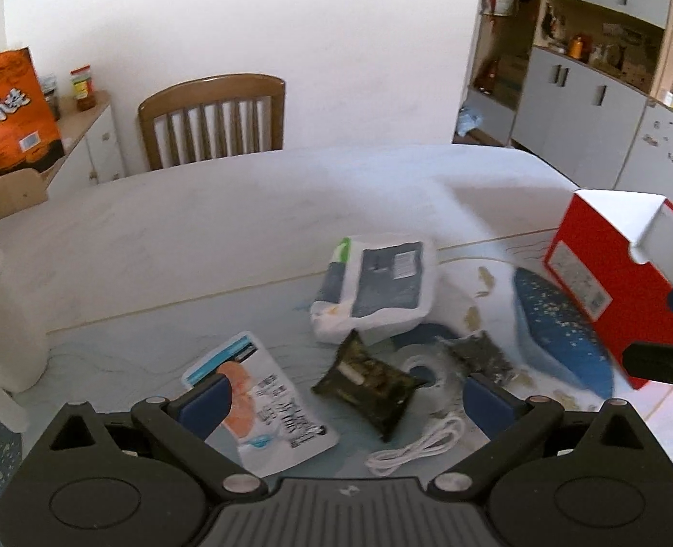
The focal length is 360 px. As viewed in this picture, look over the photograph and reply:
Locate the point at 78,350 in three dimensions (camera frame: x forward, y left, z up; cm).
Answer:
(26.9, 24.6, -7.0)

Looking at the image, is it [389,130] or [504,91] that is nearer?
[389,130]

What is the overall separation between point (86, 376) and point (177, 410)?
0.242 meters

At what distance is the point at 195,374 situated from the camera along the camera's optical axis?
0.242 metres

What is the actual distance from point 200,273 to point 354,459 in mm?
236

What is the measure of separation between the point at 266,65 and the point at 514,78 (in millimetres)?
2192

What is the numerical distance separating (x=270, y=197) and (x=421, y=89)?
102.7cm

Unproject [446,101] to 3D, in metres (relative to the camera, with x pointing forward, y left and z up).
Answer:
(1.267, -0.431, 0.690)

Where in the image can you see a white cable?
(414, 446)

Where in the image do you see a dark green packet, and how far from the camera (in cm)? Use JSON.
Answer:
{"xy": [365, 389], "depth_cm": 23.6}

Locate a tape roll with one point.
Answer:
[426, 374]

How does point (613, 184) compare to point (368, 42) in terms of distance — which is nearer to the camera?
point (368, 42)

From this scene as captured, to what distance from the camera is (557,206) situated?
20.25 inches

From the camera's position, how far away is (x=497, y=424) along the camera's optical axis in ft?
0.319

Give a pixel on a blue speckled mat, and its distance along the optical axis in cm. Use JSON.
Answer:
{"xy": [564, 326], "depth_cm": 32.1}

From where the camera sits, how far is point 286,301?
12.97 inches

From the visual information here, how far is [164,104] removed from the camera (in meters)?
0.850

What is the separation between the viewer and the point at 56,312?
0.298 metres

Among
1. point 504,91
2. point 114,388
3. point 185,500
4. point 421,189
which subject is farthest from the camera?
point 504,91

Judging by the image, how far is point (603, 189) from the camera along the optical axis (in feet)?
5.764

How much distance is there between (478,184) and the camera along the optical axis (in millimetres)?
535
